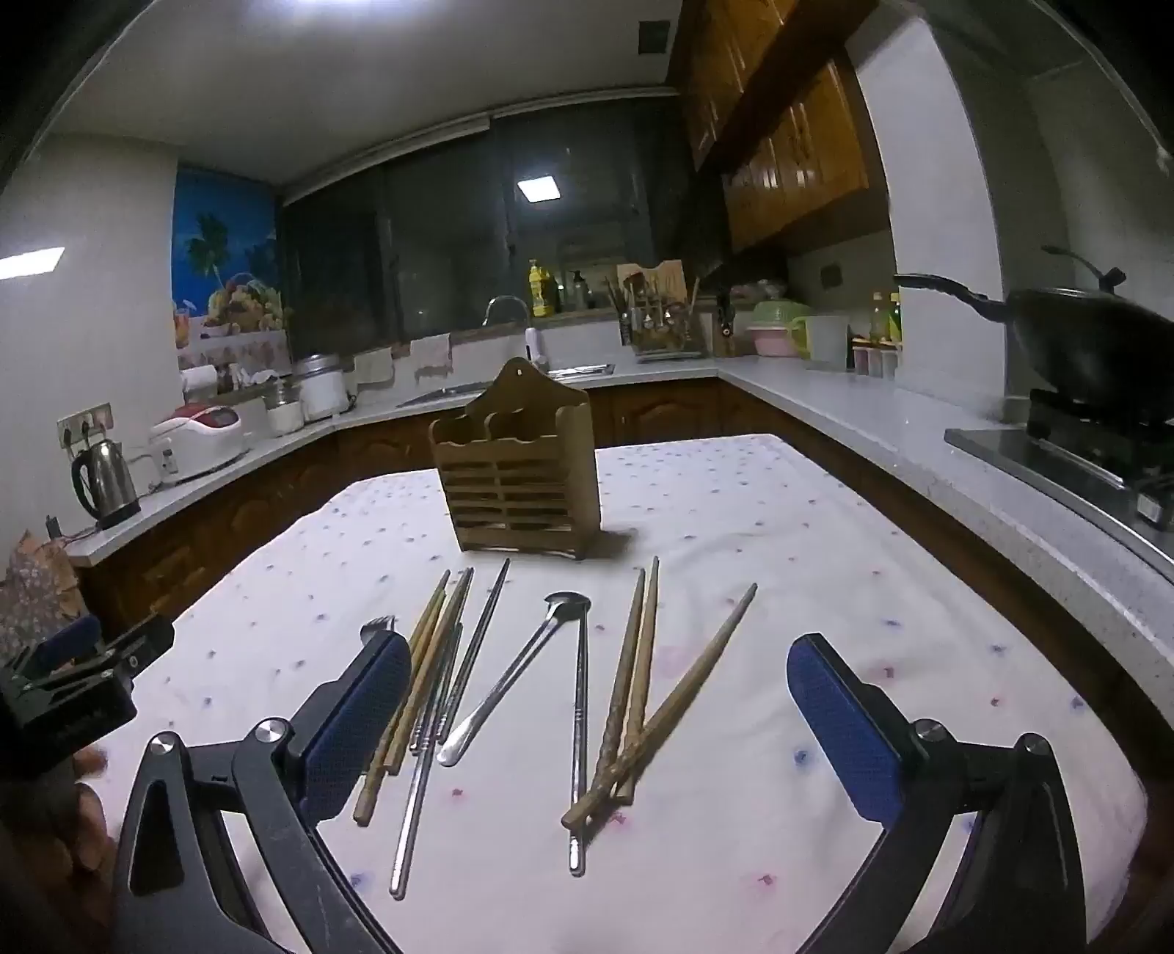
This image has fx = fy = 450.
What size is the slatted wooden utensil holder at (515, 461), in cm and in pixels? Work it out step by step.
Physical size ≈ 18.7 cm
Opposite edges: (504, 365), (522, 551)
Apparent size = √((522 - 504)² + (551 - 365)²) = 187 px
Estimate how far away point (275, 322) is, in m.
1.86
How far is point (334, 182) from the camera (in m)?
1.70
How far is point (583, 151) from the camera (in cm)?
170.5
